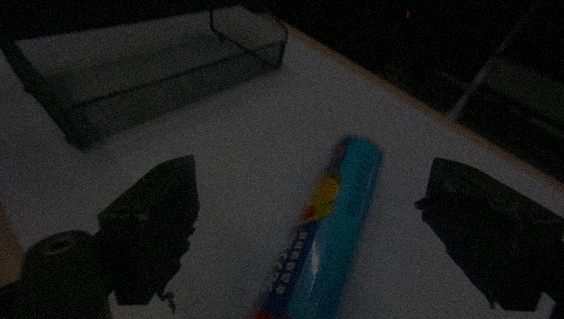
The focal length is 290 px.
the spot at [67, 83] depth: 36.4 centimetres
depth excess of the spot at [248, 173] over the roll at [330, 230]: 10.0 centimetres
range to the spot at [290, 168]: 33.2 centimetres
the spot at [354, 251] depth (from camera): 21.8 centimetres
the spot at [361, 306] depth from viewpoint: 23.9 centimetres
